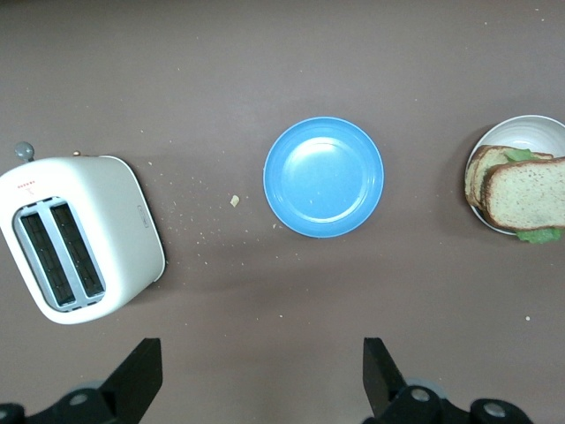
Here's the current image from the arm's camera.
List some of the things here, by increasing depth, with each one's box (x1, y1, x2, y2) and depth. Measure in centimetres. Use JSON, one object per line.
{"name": "white toaster", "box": [0, 155, 165, 324], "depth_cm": 43.8}
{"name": "sandwich", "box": [465, 146, 565, 243], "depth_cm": 52.3}
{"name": "white plate", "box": [466, 115, 565, 235], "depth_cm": 56.5}
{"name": "blue plate", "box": [263, 117, 384, 238], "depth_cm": 57.6}

